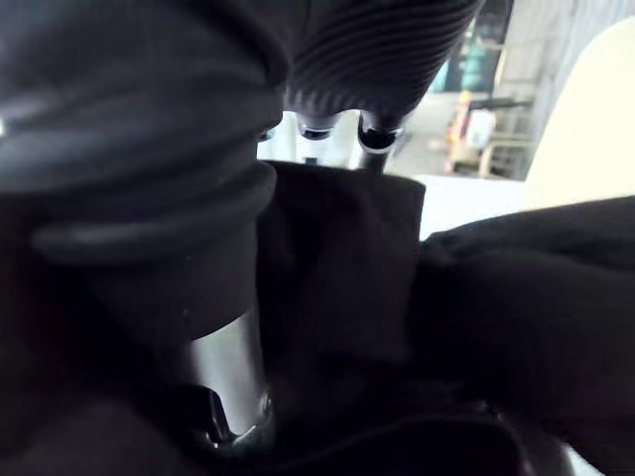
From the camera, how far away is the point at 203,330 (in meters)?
0.063

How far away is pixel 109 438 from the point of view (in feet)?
0.166

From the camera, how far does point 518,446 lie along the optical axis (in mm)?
82

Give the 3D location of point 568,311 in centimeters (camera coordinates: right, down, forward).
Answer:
(8.3, 2.0, 9.6)

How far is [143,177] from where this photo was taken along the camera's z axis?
0.048 m

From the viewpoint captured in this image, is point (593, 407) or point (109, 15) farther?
point (593, 407)

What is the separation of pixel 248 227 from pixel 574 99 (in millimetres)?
426

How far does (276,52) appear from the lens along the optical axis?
51mm

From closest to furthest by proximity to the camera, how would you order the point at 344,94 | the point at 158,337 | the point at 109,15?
the point at 109,15 → the point at 158,337 → the point at 344,94

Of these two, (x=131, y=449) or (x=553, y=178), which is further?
(x=553, y=178)

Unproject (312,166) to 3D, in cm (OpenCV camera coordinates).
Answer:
(0.1, -2.7, 9.8)

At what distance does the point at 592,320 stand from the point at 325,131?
0.105 meters

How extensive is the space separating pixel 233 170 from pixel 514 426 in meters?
0.115

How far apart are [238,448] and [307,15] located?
0.095 metres

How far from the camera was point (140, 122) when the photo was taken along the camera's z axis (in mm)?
44

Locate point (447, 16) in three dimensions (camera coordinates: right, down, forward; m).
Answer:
(0.029, -0.049, 0.062)

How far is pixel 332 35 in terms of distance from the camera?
0.063m

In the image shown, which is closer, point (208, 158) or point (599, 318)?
point (208, 158)

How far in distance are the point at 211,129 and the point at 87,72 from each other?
0.056 feet

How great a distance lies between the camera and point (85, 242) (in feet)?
0.164

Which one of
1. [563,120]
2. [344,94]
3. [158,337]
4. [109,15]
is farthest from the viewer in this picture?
[563,120]

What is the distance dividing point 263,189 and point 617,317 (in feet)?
0.371

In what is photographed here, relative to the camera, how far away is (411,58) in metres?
0.070
